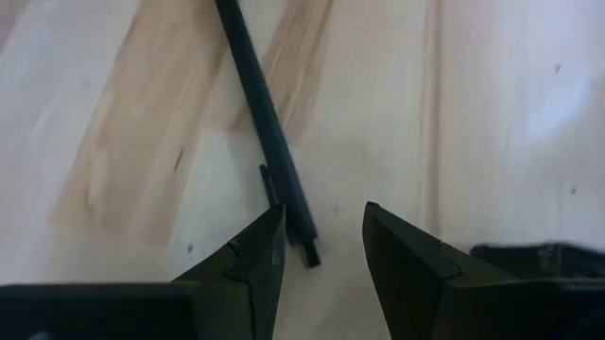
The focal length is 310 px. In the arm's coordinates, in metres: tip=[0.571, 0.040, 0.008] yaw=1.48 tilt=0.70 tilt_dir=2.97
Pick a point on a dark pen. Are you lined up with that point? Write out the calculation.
Dark pen: at (267, 132)
Spot straight below the gripper: (325, 227)
Offset right in the image ~ -0.023 m
Offset up in the image ~ 0.037 m
Image right, in the arm's axes = (cos(yaw), sin(yaw)) = (cos(1.48), sin(1.48)) = (0.091, 0.996)
Image up, in the arm's axes = (-sin(yaw), cos(yaw)) = (-0.996, 0.091)
Move = offset right * image right + offset up * image up = -0.023 * (0.091, 0.996) + 0.037 * (-0.996, 0.091) = (-0.039, -0.020) m
Target = tip + move = (0.571, 0.040) + (-0.039, -0.020) = (0.532, 0.020) m
Length of the move = sqrt((-0.039)**2 + (-0.020)**2) = 0.044 m
Lined up (within 0.02 m)? 0.044 >= 0.02, so no
